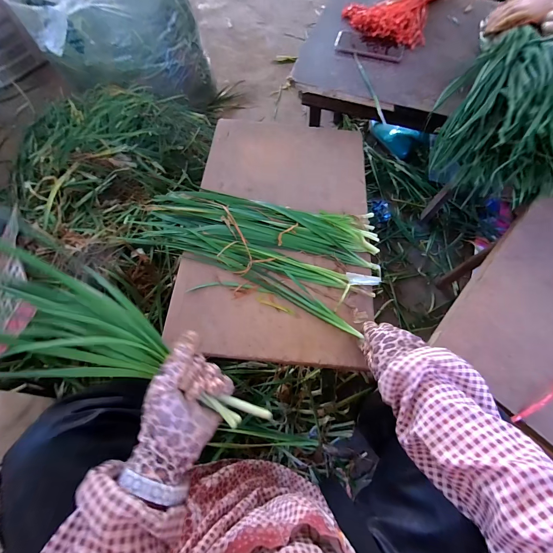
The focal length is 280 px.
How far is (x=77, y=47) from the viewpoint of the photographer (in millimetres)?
796

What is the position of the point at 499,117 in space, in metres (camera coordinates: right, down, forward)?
(0.421, -0.299, 0.524)

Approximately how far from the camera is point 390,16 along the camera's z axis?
70.1 centimetres

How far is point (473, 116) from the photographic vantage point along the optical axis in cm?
52.6

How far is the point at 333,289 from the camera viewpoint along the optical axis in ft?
1.615

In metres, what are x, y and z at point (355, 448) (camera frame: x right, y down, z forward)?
(0.199, 0.434, 0.701)

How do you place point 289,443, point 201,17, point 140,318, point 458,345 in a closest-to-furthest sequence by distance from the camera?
point 140,318 → point 458,345 → point 289,443 → point 201,17

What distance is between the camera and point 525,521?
0.222m

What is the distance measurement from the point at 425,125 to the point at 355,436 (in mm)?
767

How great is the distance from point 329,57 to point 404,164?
51.1 centimetres

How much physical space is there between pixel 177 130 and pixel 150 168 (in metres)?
0.173

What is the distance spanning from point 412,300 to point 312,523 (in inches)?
27.69

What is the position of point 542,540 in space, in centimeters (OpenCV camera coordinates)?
(20.0, 19.8, 20.9)

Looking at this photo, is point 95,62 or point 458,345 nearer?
point 458,345

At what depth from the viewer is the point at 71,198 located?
0.692 meters

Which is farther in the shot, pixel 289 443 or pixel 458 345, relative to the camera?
pixel 289 443

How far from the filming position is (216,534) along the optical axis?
341 millimetres

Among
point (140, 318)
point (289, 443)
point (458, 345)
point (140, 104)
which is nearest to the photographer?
point (140, 318)

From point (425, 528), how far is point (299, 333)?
0.889ft

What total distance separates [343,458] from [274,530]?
45.8cm

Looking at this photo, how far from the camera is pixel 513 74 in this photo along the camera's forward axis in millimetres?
516

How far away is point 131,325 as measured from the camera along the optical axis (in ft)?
1.011

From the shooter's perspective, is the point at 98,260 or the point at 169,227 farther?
the point at 98,260
